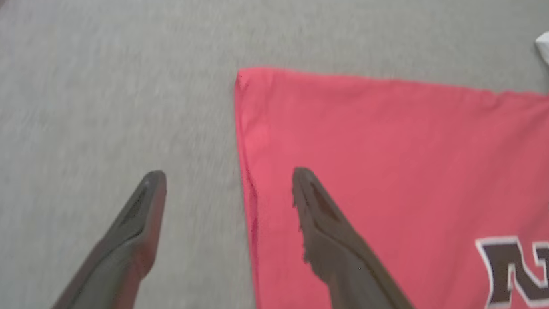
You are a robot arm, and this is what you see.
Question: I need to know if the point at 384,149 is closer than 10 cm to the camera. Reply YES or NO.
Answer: NO

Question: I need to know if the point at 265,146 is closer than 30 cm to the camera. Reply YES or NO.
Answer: YES

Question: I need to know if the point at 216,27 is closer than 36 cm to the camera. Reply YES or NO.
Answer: YES

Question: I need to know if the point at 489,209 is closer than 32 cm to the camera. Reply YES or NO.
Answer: YES

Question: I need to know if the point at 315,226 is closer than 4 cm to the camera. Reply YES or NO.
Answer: NO

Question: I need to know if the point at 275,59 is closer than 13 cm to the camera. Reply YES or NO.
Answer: NO

